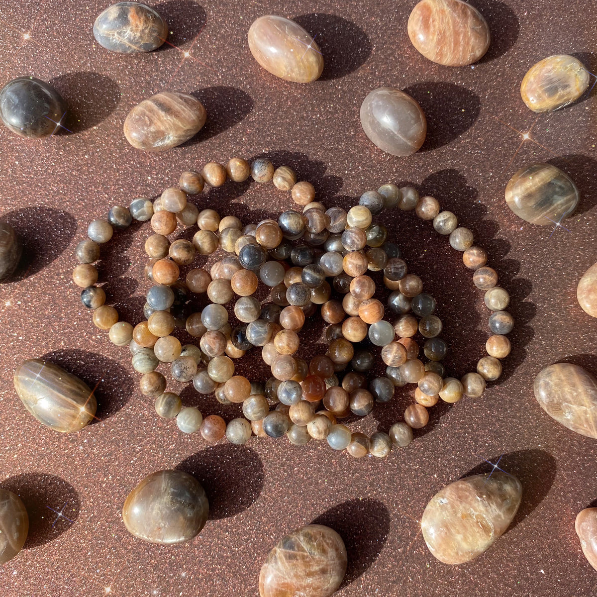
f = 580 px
### What's the depth of the oval tumbled stone seen at (469,516) in this frame in cm? Return JSON.
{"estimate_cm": 19.8}

### What is the depth value of the spot at (22,437) in cm? Return JSON.
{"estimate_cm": 21.7}

### Estimate the real-world distance between the oval tumbled stone seen at (469,516) and the spot at (352,440). Answer in cm. Return JSON.
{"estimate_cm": 4.6}

